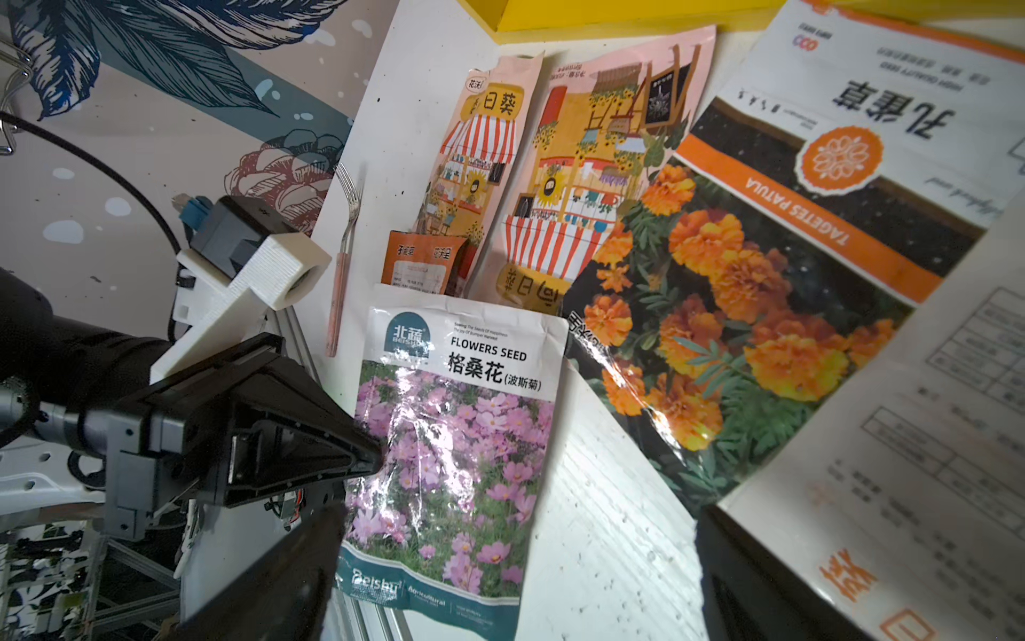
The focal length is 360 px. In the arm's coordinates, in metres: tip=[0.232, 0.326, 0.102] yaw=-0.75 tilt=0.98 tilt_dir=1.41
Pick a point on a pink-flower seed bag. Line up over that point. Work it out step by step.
Pink-flower seed bag: at (455, 444)
Where the gripper would land: (646, 486)
Gap right in the image ≈ -0.091 m
Gap up in the image ≈ 0.015 m
Image right, in the arm's axes = (cos(yaw), sin(yaw)) = (cos(-0.75), sin(-0.75)) = (0.732, -0.682)
Image up, in the arm's axes = (-sin(yaw), cos(yaw)) = (0.682, 0.732)
Move = gap right × image right + gap up × image up = -0.091 × (0.732, -0.682) + 0.015 × (0.682, 0.732) = (-0.056, 0.073) m
Target = tip + move = (0.232, 0.326) + (-0.056, 0.073) = (0.176, 0.399) m
Distance to move = √((-0.056)² + 0.073²) = 0.092 m
Lined up to begin with (within 0.02 m)? 0.092 ≥ 0.02, so no
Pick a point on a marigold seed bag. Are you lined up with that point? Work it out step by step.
Marigold seed bag: at (720, 278)
Where the gripper would land: (646, 486)
Gap right in the image ≈ 0.043 m
Gap up in the image ≈ 0.081 m
Image right, in the arm's axes = (cos(yaw), sin(yaw)) = (cos(-0.75), sin(-0.75)) = (0.732, -0.682)
Image up, in the arm's axes = (-sin(yaw), cos(yaw)) = (0.682, 0.732)
Move = gap right × image right + gap up × image up = 0.043 × (0.732, -0.682) + 0.081 × (0.682, 0.732) = (0.087, 0.030) m
Target = tip + move = (0.232, 0.326) + (0.087, 0.030) = (0.319, 0.356) m
Distance to move = √(0.087² + 0.030²) = 0.092 m
Lined up (within 0.02 m)? 0.092 ≥ 0.02, so no
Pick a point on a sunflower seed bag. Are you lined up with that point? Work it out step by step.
Sunflower seed bag: at (476, 161)
Where the gripper would land: (646, 486)
Gap right in the image ≈ -0.111 m
Gap up in the image ≈ 0.214 m
Image right, in the arm's axes = (cos(yaw), sin(yaw)) = (cos(-0.75), sin(-0.75)) = (0.732, -0.682)
Image up, in the arm's axes = (-sin(yaw), cos(yaw)) = (0.682, 0.732)
Move = gap right × image right + gap up × image up = -0.111 × (0.732, -0.682) + 0.214 × (0.682, 0.732) = (0.065, 0.232) m
Target = tip + move = (0.232, 0.326) + (0.065, 0.232) = (0.297, 0.558) m
Distance to move = √(0.065² + 0.232²) = 0.241 m
Lined up (within 0.02 m)? 0.241 ≥ 0.02, so no
